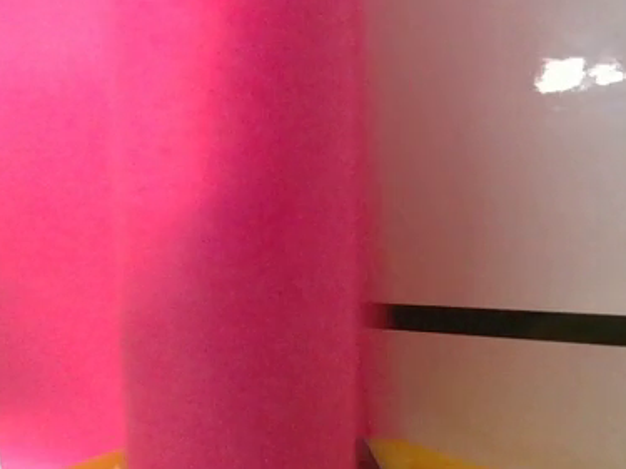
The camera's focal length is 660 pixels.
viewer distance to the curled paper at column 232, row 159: 5.5 cm
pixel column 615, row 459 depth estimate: 8.8 cm
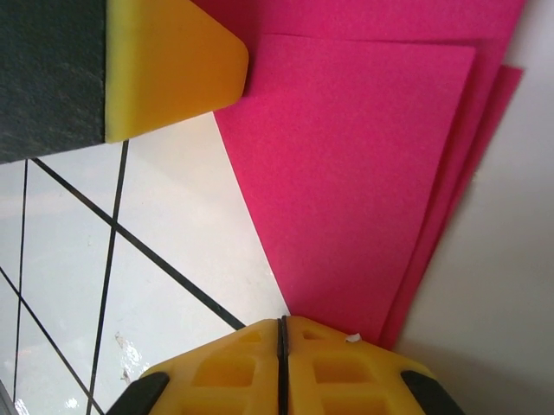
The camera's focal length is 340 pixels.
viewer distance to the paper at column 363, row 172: 7.7 cm
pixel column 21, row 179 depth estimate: 20.6 cm
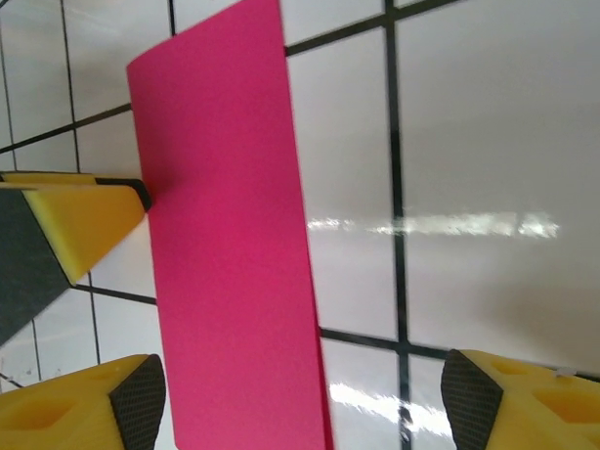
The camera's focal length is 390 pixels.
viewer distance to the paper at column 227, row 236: 16.2 cm
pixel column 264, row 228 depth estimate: 14.9 cm
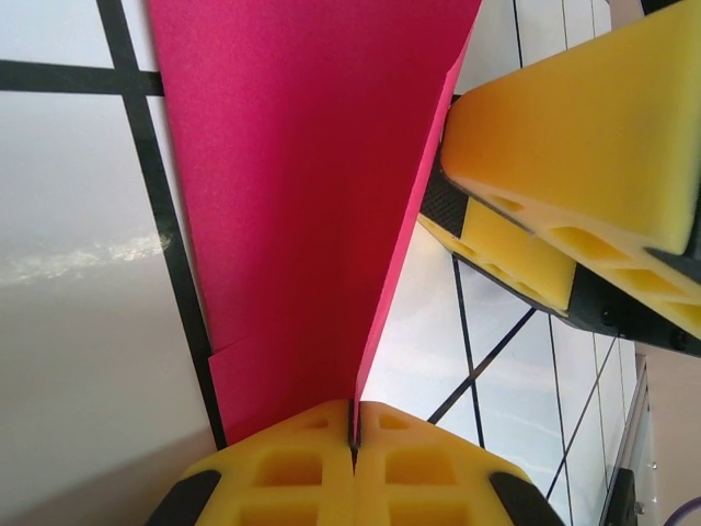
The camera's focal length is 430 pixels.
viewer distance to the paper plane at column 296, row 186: 8.4 cm
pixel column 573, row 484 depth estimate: 26.6 cm
